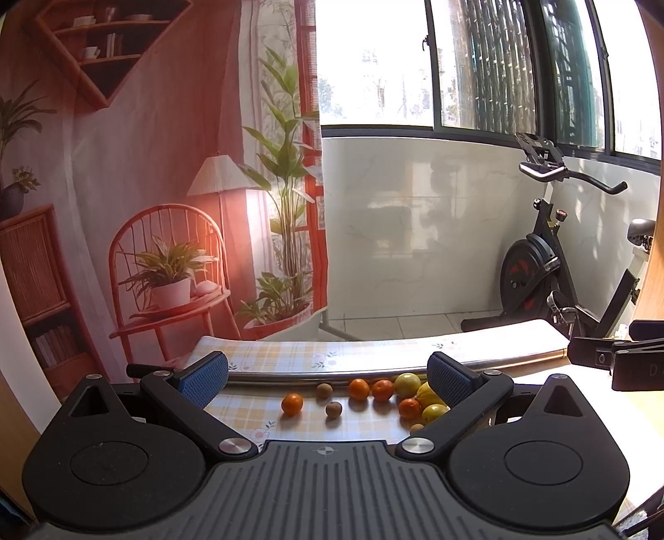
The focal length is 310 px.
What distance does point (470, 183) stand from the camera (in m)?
1.460

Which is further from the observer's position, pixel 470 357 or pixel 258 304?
pixel 258 304

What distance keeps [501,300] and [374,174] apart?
0.964m

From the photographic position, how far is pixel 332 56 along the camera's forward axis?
134.4cm

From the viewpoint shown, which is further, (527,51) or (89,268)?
(527,51)

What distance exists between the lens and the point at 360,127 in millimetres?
1483

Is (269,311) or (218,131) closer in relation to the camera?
(218,131)

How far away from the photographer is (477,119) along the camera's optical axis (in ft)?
4.833

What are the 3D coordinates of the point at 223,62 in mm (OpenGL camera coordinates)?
(-349, 740, -817)

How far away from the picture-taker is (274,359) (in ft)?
2.161

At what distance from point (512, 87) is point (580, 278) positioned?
48.15 inches

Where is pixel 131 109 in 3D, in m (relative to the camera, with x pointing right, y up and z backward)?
(-0.570, 0.502, -0.672)

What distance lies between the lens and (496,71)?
1.366m

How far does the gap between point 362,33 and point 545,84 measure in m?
1.168

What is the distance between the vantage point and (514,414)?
0.262 ft

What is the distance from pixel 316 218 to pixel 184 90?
751mm

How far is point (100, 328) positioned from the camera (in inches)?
30.39
